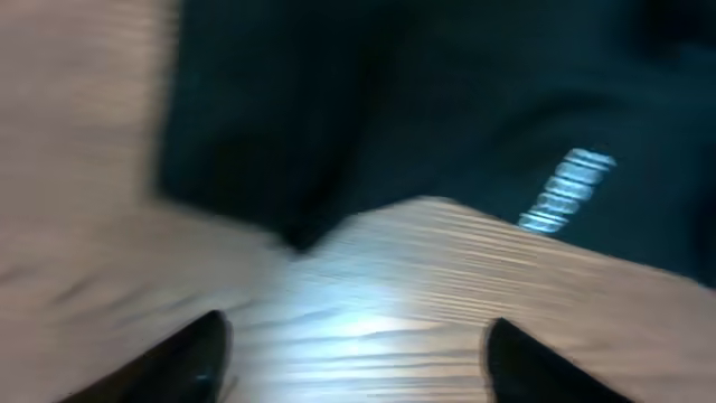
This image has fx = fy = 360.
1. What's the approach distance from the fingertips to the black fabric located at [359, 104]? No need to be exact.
about 4 inches
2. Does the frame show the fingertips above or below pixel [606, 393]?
above
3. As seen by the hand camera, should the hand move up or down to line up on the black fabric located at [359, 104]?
up
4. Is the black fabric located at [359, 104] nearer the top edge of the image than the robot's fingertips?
yes
